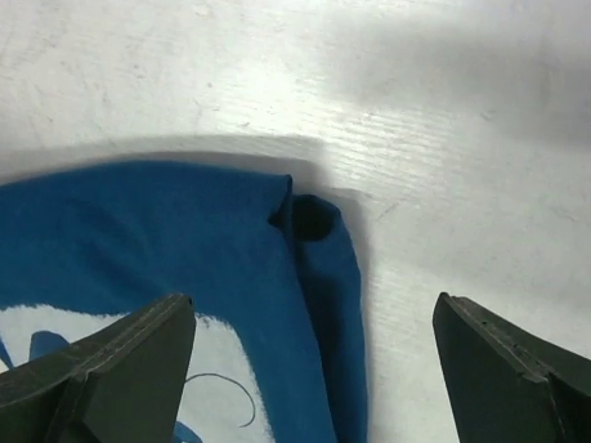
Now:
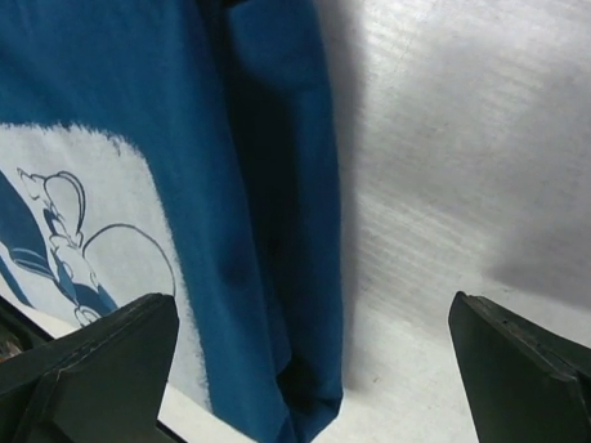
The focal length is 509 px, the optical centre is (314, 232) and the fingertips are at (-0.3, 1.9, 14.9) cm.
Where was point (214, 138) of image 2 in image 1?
[300, 315]
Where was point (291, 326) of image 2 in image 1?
[338, 422]
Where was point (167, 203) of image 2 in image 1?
[253, 356]
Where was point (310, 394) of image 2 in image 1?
out of view
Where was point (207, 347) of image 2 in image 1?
out of view
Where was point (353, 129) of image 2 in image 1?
[369, 289]
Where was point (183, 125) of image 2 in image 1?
[282, 312]
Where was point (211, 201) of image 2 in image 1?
[299, 353]
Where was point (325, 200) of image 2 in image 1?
[359, 335]
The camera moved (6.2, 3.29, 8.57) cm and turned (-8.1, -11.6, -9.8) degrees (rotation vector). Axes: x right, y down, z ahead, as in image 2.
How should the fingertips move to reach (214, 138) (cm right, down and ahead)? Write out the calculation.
In image 1: (300, 315)
Lens distortion: small
Corrected for the turn = (300, 315) rotated by (8.1, 11.6, 9.8) degrees = (395, 248)
Disparity in x = 395 - 214 = 181 px
Pixels from centre = 395 - 314 = 81 px
Depth = (focal length * move right - pixels from centre * move ahead) / disparity = (509 * 6.2 - 81 * 8.57) / 181 = (3155.8 - 694.17) / 181 = 2461.63 / 181 = 13.6 cm
Right of the camera = (x - centre x) * depth / focal length = (214 - 314) * 13.6 / 509 = -2.7 cm
Down from the camera = (y - centre y) * depth / focal length = (138 - 232) * 13.6 / 509 = -2.5 cm
From the fingertips = (right, down, depth) - fingertips = (-2.7, -2.5, 13.6) - (-0.3, 1.9, 14.9) = (-2.4, -4.4, -1.3) cm
If I closed now, would that point be between the fingertips? no
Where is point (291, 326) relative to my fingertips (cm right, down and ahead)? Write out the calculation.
In image 1: (338, 422)
Lens distortion: small
Corrected for the turn = (338, 422) rotated by (8.1, 11.6, 9.8) degrees = (414, 357)
Disparity in x = 414 - 291 = 123 px
Pixels from centre = 414 - 314 = 100 px
Depth = (focal length * move right - pixels from centre * move ahead) / disparity = (509 * 6.2 - 100 * 8.57) / 123 = (3155.8 - 857) / 123 = 2298.8 / 123 = 18.7 cm
Right of the camera = (x - centre x) * depth / focal length = (291 - 314) * 18.7 / 509 = -0.8 cm
Down from the camera = (y - centre y) * depth / focal length = (326 - 232) * 18.7 / 509 = 3.5 cm
From the fingertips = (right, down, depth) - fingertips = (-0.8, 3.5, 18.7) - (-0.3, 1.9, 14.9) = (-0.5, 1.6, 3.8) cm
If I closed now, would that point be between the fingertips? no
